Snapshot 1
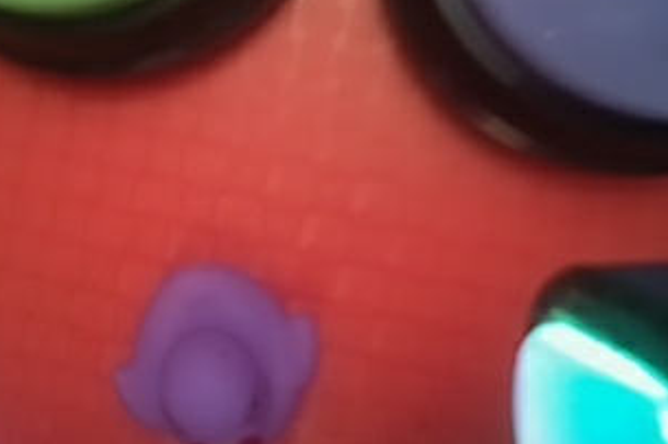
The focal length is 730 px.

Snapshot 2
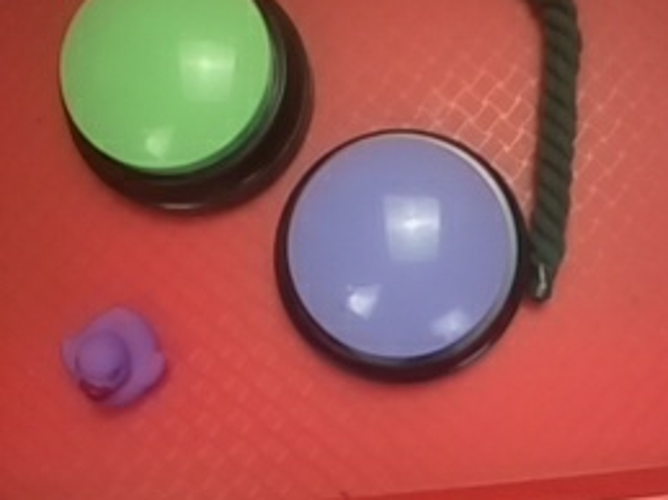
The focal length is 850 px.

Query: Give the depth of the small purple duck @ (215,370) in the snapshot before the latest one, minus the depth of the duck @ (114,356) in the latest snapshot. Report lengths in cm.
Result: -16.6 centimeters
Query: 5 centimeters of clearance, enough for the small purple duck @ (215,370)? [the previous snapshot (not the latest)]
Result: Yes
